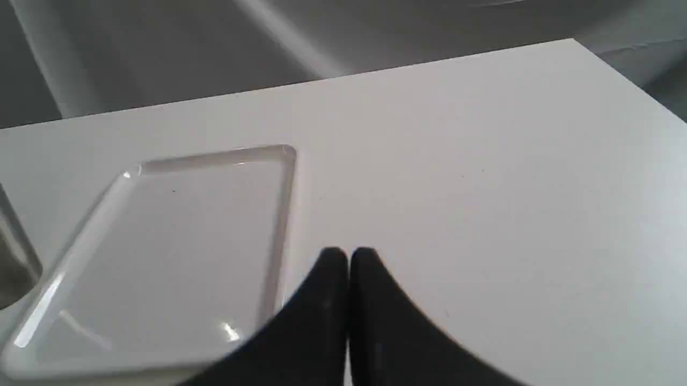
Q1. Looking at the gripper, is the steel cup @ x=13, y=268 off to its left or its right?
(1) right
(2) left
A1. (2) left

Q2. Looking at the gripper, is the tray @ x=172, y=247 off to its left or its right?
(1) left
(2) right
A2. (1) left

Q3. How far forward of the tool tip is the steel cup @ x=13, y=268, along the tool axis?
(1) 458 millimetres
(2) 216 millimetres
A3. (2) 216 millimetres

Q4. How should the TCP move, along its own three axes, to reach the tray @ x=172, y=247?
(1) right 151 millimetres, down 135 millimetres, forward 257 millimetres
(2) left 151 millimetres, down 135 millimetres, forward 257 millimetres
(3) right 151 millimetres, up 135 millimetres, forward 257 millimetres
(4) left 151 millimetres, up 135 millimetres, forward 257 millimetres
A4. (2) left 151 millimetres, down 135 millimetres, forward 257 millimetres

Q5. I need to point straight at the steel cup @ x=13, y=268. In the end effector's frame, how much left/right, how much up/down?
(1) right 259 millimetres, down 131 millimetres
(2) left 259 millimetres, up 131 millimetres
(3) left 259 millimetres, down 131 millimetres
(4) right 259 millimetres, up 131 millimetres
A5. (3) left 259 millimetres, down 131 millimetres

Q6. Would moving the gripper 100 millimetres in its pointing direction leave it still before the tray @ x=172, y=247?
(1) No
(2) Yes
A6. (2) Yes

